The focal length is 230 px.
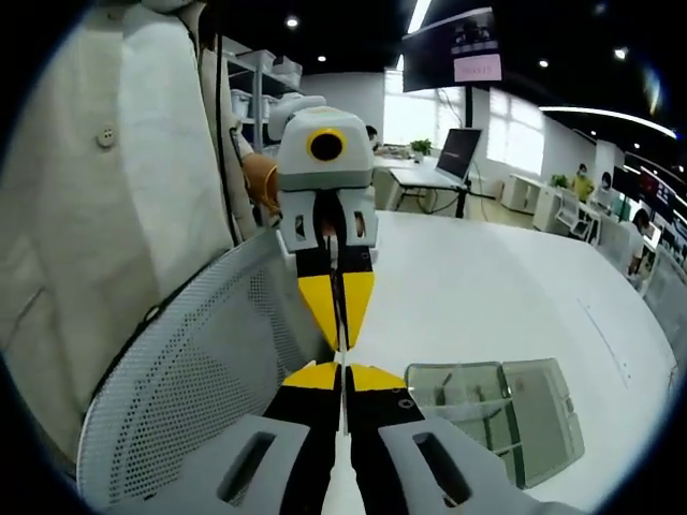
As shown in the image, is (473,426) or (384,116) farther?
(384,116)

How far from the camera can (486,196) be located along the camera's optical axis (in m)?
4.05

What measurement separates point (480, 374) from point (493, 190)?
5.13 metres

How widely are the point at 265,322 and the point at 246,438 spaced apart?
0.739 ft

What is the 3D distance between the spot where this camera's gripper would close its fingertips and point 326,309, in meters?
0.04

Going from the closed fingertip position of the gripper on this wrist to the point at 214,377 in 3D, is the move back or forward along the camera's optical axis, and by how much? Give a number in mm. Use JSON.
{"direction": "forward", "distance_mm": 35}

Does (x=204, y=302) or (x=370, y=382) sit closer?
(x=370, y=382)

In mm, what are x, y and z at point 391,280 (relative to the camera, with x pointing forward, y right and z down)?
(419, 88, 34)

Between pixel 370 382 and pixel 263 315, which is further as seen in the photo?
pixel 263 315

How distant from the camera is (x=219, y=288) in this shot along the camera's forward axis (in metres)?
0.19

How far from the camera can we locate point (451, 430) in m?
0.05

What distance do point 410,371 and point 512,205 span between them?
4769mm

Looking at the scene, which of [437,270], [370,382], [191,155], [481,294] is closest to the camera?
[370,382]

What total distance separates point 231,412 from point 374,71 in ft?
17.20

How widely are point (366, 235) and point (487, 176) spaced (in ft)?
16.81

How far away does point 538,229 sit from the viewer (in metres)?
2.72

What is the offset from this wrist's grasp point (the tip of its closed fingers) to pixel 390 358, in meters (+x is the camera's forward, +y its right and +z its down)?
(0.144, 0.055, 0.062)

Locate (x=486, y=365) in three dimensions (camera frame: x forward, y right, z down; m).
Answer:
(0.198, 0.159, 0.115)

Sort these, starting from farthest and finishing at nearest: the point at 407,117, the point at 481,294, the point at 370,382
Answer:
1. the point at 407,117
2. the point at 481,294
3. the point at 370,382

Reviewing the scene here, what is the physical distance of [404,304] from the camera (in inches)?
14.28

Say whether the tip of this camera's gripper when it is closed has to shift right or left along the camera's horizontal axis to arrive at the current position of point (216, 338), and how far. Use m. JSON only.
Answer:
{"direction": "left", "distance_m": 0.122}

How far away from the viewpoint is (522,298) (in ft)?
1.16

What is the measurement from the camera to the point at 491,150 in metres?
3.61

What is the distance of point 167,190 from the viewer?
12.8cm

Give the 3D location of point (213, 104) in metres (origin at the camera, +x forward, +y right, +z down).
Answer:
(0.171, -0.143, -0.172)

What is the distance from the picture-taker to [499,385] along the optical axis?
18.3 cm

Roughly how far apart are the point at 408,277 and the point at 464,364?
9.40 inches
